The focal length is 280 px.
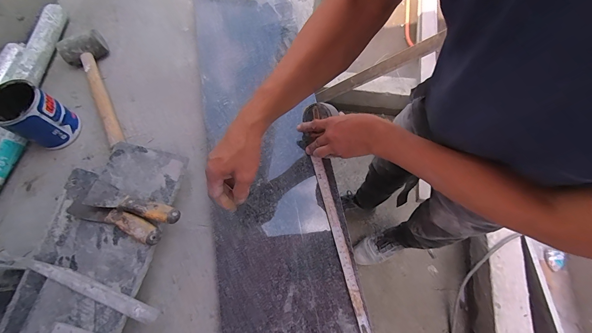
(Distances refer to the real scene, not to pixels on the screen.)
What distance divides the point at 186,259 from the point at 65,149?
0.40 metres

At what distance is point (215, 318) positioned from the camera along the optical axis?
52.5 cm

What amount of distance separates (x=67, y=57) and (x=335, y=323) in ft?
2.84

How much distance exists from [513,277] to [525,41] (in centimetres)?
118.3

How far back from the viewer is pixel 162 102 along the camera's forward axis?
70.7cm

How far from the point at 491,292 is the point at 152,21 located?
55.98 inches

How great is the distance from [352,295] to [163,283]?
1.159 feet

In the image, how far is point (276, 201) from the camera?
1.897 feet

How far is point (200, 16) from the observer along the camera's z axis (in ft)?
2.51

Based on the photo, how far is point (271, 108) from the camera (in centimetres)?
39.6

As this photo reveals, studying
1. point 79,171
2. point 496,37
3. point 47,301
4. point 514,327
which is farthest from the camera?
point 514,327

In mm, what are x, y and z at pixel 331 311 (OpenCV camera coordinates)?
(63, 256, 504)

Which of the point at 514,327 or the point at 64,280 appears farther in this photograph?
the point at 514,327

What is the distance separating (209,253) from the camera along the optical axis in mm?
575

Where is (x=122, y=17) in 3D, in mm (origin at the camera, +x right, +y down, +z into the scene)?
(-494, -424, 810)

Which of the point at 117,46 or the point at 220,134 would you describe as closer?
the point at 220,134

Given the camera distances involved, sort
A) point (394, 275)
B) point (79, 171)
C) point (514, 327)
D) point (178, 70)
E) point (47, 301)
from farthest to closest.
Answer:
point (394, 275) > point (514, 327) > point (178, 70) > point (79, 171) > point (47, 301)

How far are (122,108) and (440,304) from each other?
1371mm

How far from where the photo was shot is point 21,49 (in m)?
0.72

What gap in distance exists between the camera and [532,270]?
1102 mm

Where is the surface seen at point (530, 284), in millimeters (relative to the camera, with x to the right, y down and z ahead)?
(889, 446, 1079)

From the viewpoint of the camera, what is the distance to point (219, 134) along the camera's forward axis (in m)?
0.64

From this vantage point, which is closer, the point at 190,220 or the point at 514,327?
the point at 190,220
